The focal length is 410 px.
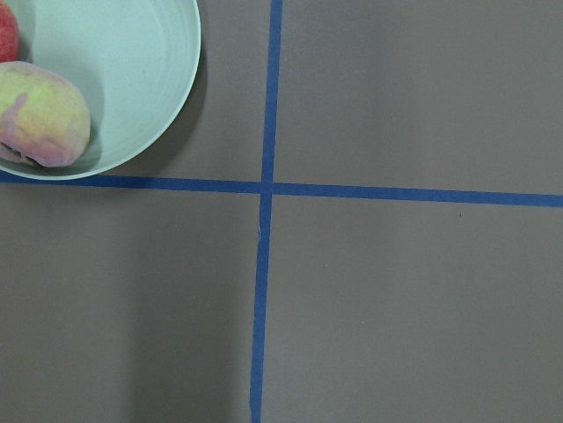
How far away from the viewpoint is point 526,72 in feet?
1.19

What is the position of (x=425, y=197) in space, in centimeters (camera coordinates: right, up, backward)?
(12.7, 1.1, -35.9)

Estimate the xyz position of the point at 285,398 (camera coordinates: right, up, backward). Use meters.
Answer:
(0.003, -0.164, -0.352)

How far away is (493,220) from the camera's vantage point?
358 mm

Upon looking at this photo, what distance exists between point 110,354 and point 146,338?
34 millimetres

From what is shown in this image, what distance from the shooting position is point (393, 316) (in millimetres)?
355

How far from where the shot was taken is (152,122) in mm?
343

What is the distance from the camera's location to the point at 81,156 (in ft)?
1.13

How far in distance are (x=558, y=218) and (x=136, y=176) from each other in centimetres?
37.5

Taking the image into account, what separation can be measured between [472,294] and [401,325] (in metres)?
0.07

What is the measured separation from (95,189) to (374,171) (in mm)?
247

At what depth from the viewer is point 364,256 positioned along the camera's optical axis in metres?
0.36

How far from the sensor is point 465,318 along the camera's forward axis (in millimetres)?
355

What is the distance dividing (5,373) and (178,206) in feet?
0.68

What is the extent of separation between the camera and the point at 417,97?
0.36 metres

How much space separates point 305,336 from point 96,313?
18.4cm

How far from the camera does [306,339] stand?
0.35 m

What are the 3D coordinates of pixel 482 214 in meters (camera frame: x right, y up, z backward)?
(0.177, -0.004, -0.358)
